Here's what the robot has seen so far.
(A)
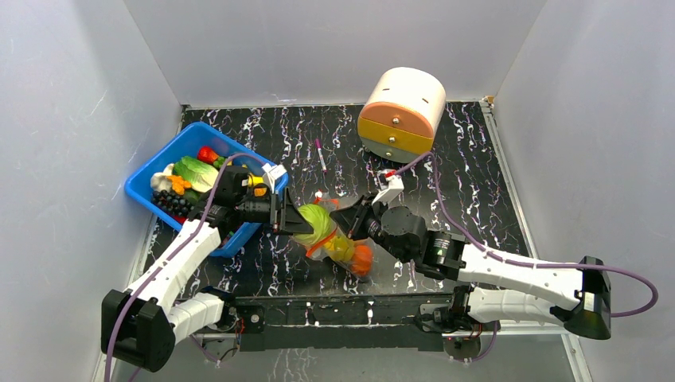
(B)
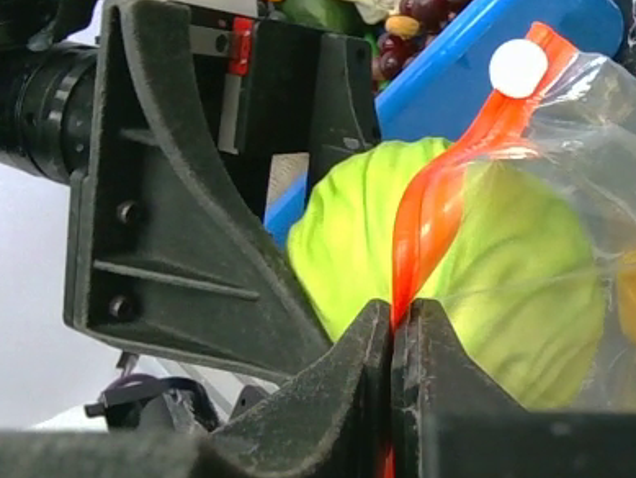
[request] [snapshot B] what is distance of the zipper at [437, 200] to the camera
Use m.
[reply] approx. 0.147 m
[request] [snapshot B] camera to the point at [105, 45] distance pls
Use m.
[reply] approx. 0.201 m
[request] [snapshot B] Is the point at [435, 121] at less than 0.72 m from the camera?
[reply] yes
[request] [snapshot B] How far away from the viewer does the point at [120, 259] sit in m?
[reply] approx. 0.216 m
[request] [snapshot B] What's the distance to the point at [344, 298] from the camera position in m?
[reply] approx. 0.196 m
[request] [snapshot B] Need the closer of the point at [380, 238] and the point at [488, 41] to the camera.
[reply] the point at [380, 238]
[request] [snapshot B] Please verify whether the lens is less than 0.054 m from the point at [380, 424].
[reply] no
